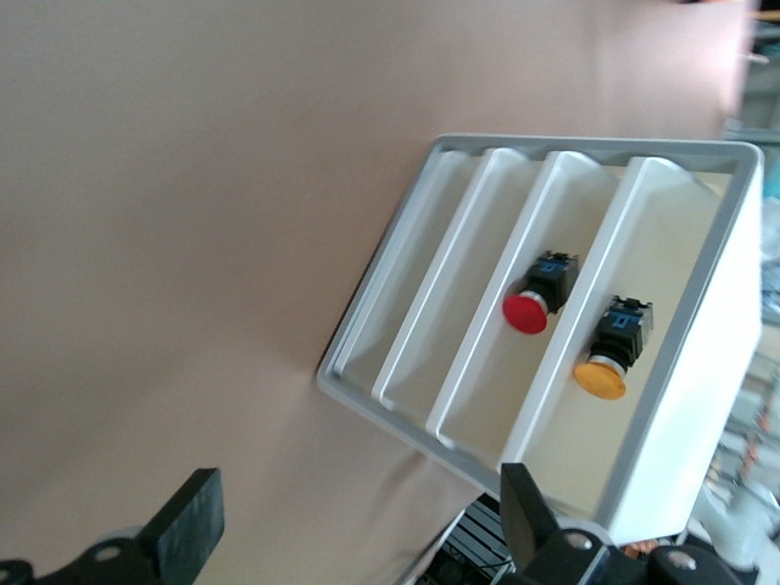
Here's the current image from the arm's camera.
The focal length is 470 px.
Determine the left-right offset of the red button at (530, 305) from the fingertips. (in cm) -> Probably 11.7 cm to the right.
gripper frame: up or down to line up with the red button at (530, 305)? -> It's up in the gripper's frame.
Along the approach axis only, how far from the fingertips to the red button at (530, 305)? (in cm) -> Approx. 21.0 cm.
